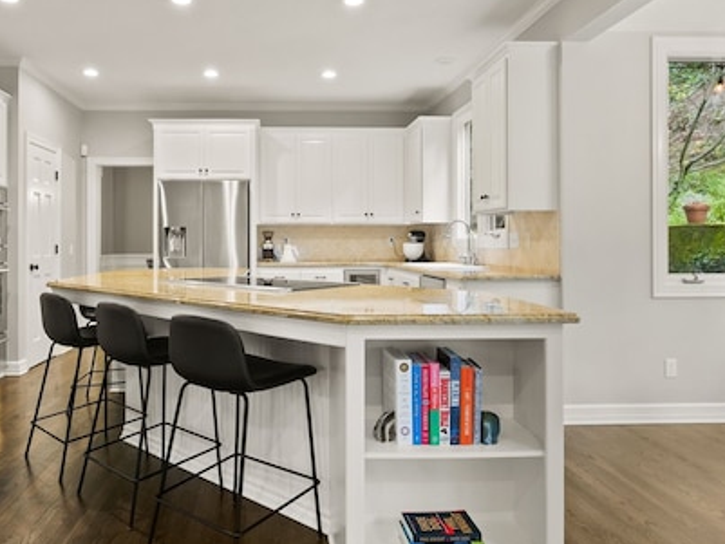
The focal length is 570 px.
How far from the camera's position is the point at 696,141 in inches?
156

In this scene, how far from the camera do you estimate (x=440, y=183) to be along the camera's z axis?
5847 mm

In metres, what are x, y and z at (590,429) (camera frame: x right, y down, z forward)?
(1.35, 0.94, 3.73)

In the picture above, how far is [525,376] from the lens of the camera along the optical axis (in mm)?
2106

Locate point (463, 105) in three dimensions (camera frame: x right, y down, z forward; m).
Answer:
(0.92, -1.56, 5.43)

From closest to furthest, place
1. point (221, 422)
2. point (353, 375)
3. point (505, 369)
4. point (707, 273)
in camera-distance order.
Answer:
point (353, 375)
point (505, 369)
point (221, 422)
point (707, 273)

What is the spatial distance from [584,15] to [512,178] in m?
0.99

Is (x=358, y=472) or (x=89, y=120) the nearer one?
(x=358, y=472)

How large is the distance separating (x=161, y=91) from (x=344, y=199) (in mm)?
2230

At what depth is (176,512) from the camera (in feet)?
7.88

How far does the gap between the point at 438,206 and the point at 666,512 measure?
3.65m

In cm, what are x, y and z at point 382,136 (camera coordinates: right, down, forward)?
(19, -150, 630)

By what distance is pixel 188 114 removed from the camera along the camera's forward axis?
6070 mm

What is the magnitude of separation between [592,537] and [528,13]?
3188mm

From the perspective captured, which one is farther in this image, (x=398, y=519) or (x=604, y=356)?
(x=604, y=356)

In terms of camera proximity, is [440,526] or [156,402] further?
[156,402]

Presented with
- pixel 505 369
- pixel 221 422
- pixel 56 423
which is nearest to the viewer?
pixel 505 369

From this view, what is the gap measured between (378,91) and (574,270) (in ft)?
9.86

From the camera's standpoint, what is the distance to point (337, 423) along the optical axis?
7.01ft

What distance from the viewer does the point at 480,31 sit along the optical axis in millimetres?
4314

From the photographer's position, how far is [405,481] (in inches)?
84.2

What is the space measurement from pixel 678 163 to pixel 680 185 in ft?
0.46

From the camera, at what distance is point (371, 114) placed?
21.4 feet
